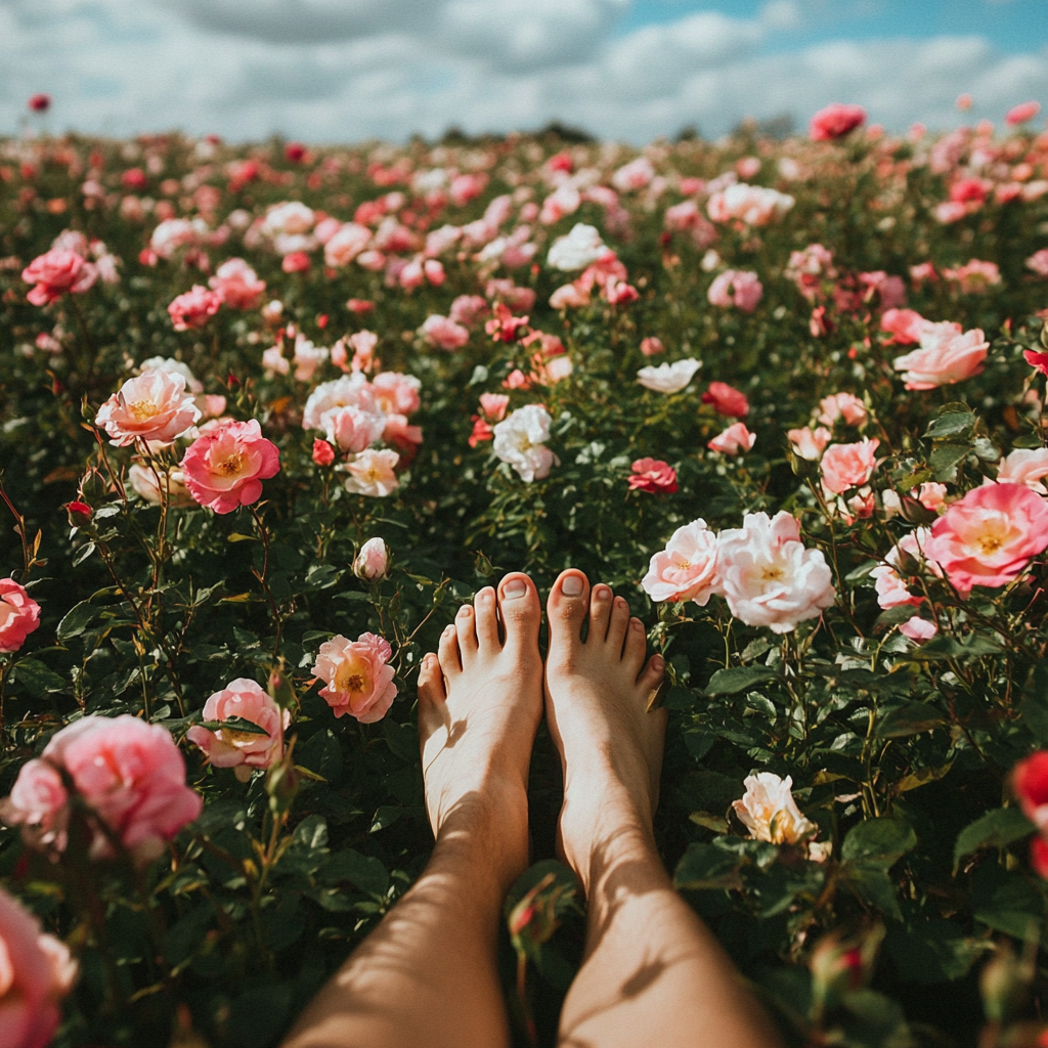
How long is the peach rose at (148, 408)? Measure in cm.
8.1 cm

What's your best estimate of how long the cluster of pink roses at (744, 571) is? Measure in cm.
12.7 cm

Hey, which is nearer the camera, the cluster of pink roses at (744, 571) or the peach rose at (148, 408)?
the cluster of pink roses

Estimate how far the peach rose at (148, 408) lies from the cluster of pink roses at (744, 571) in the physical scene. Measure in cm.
49.0 cm

